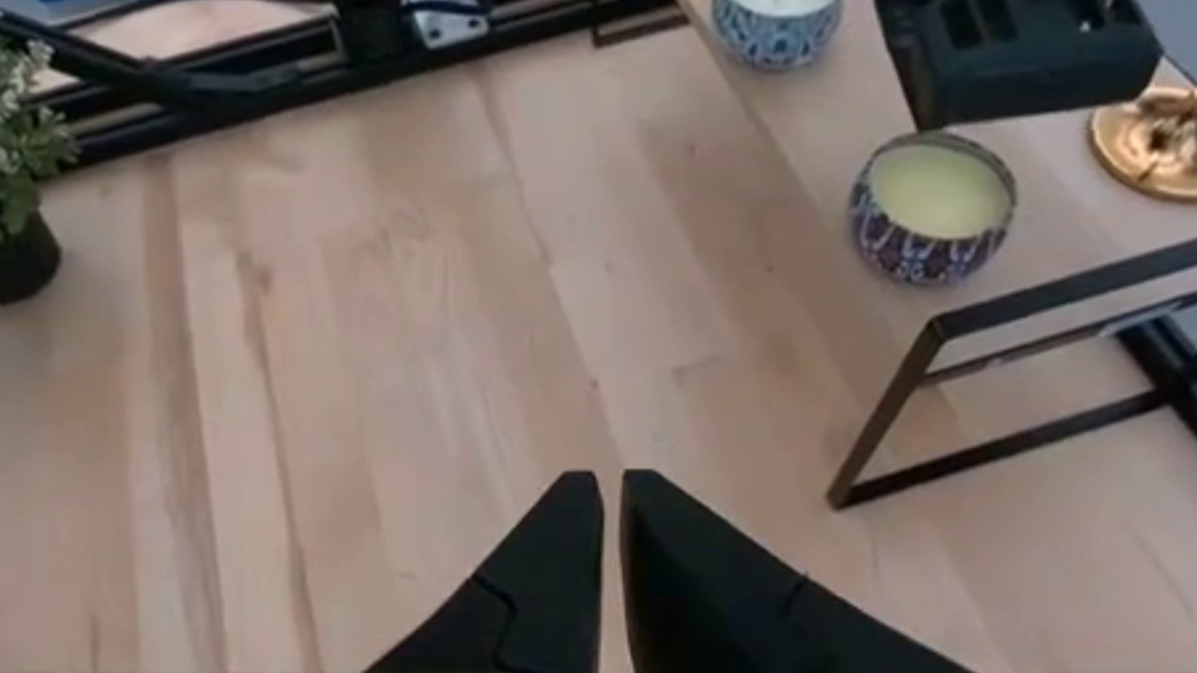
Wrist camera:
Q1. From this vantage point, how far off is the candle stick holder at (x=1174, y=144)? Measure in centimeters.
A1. 37.2 centimeters

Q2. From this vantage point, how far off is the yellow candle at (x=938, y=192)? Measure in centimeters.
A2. 34.5 centimeters

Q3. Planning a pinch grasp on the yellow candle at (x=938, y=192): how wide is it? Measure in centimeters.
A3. 5.3 centimeters

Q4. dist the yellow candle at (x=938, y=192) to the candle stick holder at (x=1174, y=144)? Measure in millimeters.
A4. 124 millimeters

